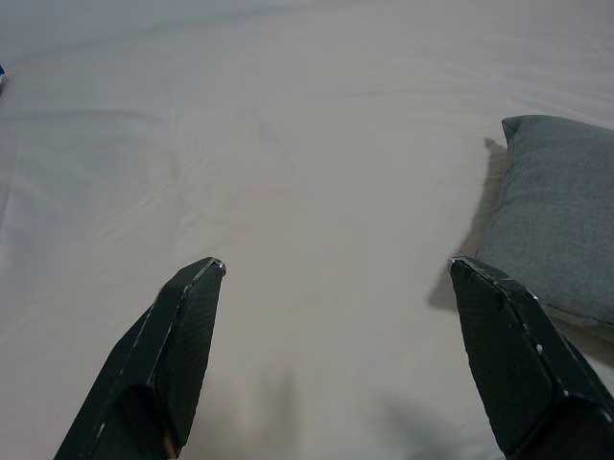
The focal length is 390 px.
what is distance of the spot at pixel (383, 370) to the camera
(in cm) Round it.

Approximately 34 centimeters.

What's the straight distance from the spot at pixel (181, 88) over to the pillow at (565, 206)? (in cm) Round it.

~56 centimeters

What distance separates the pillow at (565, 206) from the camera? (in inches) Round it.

About 13 inches from the camera.

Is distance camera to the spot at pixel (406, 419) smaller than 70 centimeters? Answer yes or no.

Yes.

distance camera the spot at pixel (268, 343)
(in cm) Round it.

Depth: 36 centimeters.

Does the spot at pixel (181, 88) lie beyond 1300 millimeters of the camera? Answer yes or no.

No.

